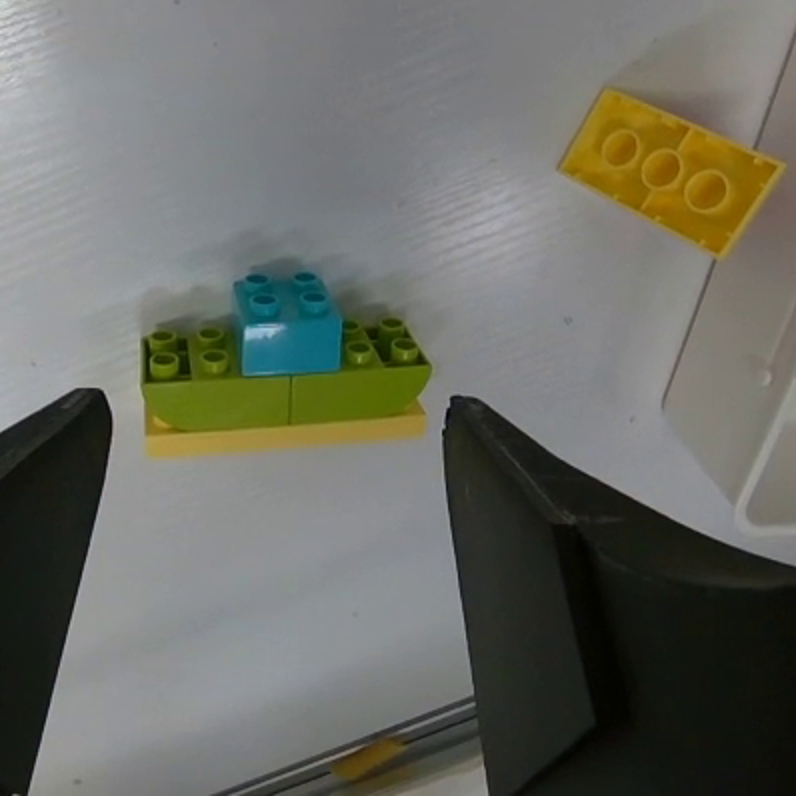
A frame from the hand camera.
1. If a horizontal line sweeps down the photo from its top edge, which would it touch first, the yellow brick @ <679, 175> or the lime green brick @ <207, 395>?
the yellow brick
2. Suppose the yellow brick @ <679, 175> and the lime green brick @ <207, 395> trade spots. Would the yellow brick @ <679, 175> then be the one farther left in the image?
yes
3. Sweeping your eyes across the image from left to right, which do you reach first, the lime green brick @ <207, 395> or the yellow brick @ <679, 175>?
the lime green brick
